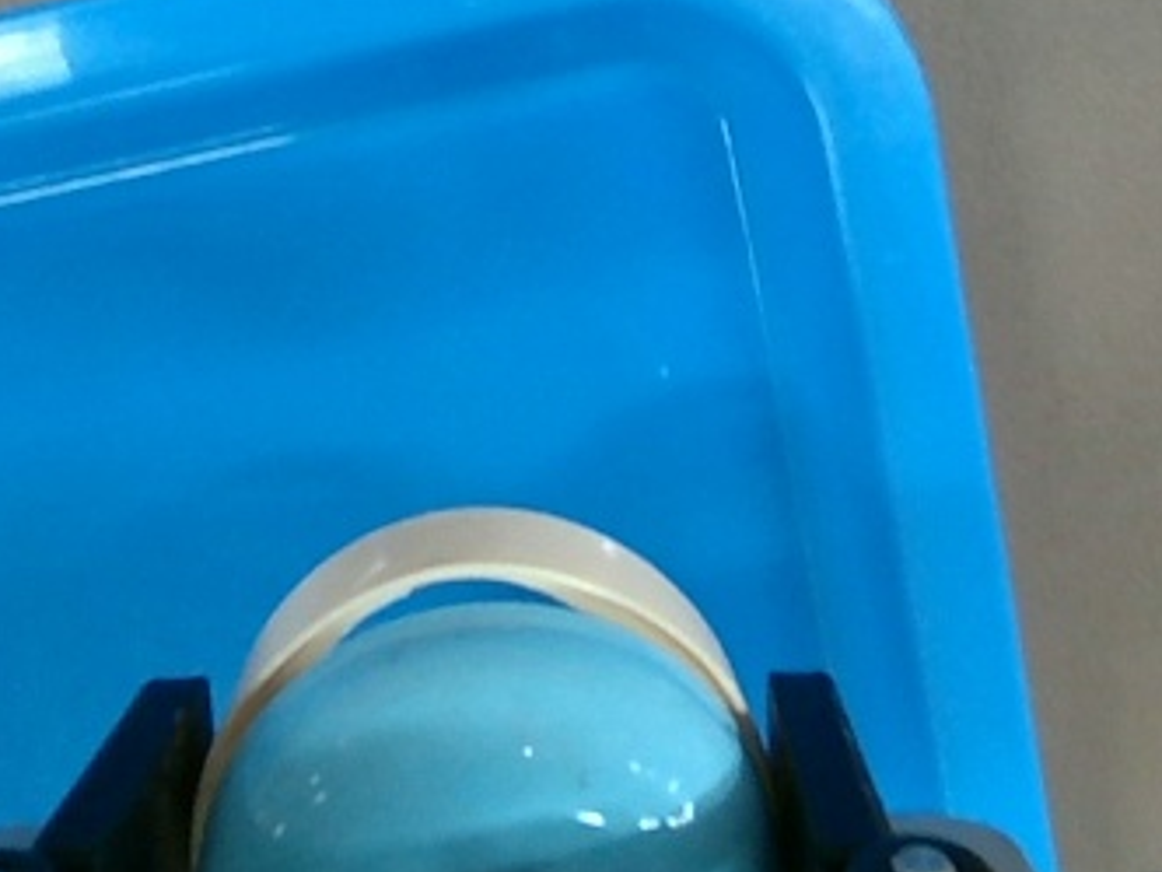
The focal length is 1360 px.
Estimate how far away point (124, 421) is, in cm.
20.7
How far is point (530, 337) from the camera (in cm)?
20.1
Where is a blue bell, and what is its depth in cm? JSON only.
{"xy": [488, 810], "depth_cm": 11.9}
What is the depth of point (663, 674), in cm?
13.3
